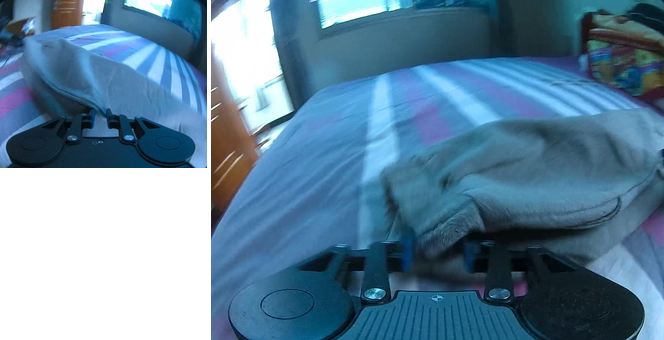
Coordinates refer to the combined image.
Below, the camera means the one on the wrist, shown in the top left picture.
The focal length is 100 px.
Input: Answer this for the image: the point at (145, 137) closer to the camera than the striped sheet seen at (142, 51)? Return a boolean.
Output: True
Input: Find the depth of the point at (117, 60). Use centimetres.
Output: I'd estimate 36.6 cm.
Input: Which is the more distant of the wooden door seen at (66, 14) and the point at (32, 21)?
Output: The wooden door seen at (66, 14), I'd say.
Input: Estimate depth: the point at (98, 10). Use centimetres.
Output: It's 258.6 cm away.
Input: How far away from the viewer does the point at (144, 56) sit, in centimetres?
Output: It's roughly 45.6 cm from the lens.
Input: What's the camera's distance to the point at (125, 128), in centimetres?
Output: It's about 7.0 cm away.
